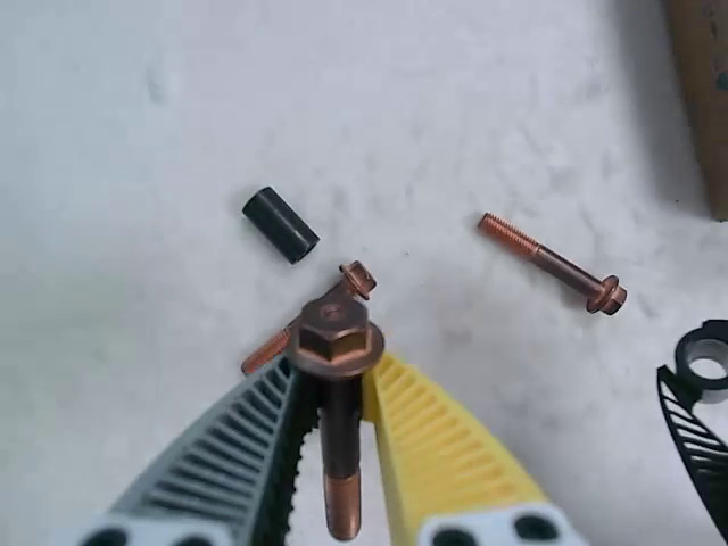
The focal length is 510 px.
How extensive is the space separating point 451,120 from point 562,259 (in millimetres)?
87

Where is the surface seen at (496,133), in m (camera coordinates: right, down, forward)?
(0.065, -0.071, 0.255)

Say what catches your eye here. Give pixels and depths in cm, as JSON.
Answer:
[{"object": "spare bolt", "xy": [553, 265], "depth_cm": 24.0}, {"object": "spare sleeve", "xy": [280, 223], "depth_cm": 23.7}]

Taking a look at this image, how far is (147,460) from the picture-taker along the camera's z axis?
245 mm

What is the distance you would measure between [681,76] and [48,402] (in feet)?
1.129

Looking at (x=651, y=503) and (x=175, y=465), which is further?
(x=651, y=503)

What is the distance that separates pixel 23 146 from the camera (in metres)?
0.257

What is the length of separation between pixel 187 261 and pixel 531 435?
0.186 meters

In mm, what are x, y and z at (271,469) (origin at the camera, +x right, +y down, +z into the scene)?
(-16, 33, 88)

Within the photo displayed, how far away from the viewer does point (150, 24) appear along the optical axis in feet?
0.855

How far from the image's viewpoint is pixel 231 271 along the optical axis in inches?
9.91

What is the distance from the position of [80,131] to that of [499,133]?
0.686ft

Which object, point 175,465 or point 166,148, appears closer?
point 175,465

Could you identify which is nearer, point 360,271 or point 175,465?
point 175,465

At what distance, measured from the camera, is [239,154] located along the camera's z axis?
25.6 cm

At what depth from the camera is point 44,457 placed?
246 mm

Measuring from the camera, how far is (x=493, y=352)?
0.813 feet

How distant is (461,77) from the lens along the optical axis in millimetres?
257
